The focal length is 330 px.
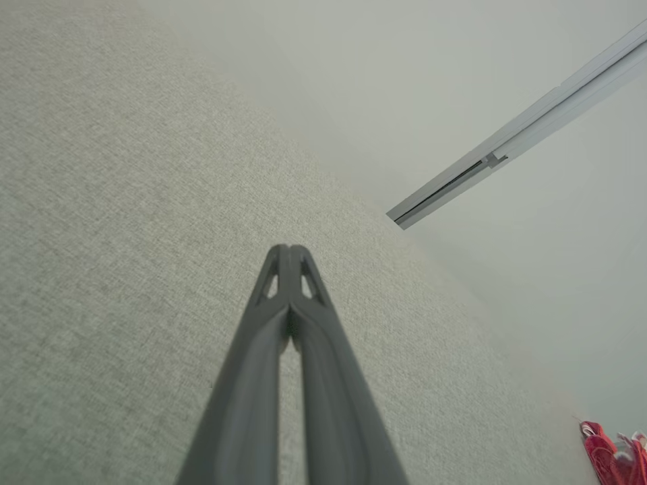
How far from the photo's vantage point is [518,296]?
2.782ft

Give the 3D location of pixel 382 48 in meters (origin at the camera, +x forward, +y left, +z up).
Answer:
(0.583, -0.105, 0.348)

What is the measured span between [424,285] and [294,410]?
0.237 m

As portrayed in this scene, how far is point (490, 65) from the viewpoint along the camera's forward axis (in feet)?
1.882

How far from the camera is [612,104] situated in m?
0.578

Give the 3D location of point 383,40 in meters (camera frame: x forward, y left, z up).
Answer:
(0.576, -0.107, 0.358)

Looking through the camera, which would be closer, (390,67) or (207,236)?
(207,236)

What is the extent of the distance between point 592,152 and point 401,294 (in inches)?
22.47

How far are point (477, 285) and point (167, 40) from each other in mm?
825

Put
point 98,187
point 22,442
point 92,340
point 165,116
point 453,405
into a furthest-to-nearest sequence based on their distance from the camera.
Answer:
point 453,405
point 165,116
point 98,187
point 92,340
point 22,442

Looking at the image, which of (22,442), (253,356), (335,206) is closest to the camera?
(253,356)

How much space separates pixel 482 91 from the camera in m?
0.601

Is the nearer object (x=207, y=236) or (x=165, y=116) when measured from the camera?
(x=207, y=236)

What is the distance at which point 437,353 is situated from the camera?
303 mm

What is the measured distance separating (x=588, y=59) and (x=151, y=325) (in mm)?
737

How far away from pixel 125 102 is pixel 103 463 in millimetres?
213

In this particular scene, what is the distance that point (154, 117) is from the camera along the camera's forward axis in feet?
0.736

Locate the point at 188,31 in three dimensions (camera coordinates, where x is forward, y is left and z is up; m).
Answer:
(0.610, 0.266, 0.417)

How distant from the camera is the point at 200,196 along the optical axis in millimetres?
211

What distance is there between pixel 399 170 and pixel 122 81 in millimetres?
578

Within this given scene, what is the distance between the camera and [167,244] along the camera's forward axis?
6.89 inches

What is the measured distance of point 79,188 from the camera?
15.7 cm
